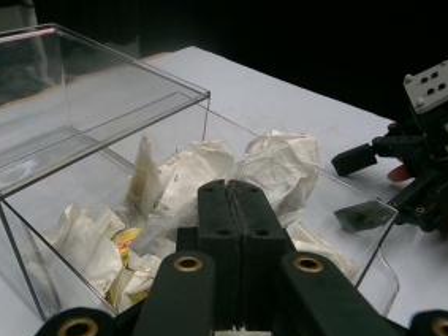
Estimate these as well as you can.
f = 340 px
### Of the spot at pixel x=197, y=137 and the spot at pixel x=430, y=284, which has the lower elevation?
It's the spot at pixel x=430, y=284.

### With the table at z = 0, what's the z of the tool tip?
The drop is 138 millimeters.

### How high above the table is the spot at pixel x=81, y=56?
Its height is 94 millimeters.

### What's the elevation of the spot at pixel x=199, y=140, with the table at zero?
It's 80 millimeters up.

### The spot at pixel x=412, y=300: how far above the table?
Its height is 0 millimeters.

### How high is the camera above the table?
The camera is at 218 millimeters.

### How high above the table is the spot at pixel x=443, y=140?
It's 93 millimeters up.

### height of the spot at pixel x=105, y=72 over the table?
Its height is 91 millimeters.

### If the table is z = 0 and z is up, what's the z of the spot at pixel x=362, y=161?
It's 25 millimeters up.

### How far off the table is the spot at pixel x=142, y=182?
It's 66 millimeters up.

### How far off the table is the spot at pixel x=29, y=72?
It's 76 millimeters up.

